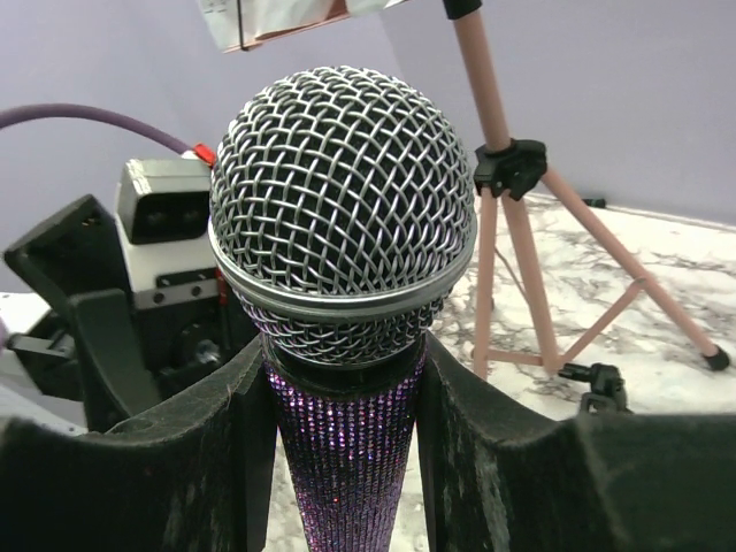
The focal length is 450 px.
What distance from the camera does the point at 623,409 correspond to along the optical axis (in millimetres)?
288

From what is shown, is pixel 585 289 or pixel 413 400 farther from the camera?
pixel 585 289

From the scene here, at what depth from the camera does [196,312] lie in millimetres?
252

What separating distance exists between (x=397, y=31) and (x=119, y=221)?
2.610 feet

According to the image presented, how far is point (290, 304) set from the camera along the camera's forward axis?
0.255ft

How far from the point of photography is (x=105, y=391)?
7.80 inches

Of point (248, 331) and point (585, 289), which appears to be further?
point (585, 289)

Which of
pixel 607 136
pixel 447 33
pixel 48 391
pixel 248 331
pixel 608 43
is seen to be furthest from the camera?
pixel 447 33

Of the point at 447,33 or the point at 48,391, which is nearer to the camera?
the point at 48,391

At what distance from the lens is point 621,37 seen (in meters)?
0.569

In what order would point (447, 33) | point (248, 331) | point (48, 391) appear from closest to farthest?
point (248, 331), point (48, 391), point (447, 33)

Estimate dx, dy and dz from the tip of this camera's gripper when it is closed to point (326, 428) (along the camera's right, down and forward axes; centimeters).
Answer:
(-0.4, 1.3, -5.2)

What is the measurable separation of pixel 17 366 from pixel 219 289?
0.640 ft

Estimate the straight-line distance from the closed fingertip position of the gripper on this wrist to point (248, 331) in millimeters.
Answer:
133

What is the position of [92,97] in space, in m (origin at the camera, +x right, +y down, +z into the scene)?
(-0.403, -0.263, 0.643)

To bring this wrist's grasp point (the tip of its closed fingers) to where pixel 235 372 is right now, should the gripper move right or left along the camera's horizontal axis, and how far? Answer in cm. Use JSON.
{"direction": "left", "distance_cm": 2.8}

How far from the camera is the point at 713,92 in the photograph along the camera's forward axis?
0.528 meters

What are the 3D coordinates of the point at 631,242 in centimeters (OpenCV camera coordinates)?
(37.2, -5.3, 64.0)

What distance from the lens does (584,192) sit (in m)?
0.761

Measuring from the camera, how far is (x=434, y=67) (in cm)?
85.3

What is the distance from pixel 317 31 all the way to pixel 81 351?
2.529ft

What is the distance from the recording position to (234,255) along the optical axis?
0.081 meters

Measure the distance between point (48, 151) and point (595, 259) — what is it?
0.794 m

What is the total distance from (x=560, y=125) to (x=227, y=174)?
29.70 inches

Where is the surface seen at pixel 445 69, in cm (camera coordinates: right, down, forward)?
(13.8, -39.1, 83.5)

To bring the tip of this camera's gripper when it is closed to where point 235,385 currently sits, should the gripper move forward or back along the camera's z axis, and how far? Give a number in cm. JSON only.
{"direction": "back", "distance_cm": 5.1}
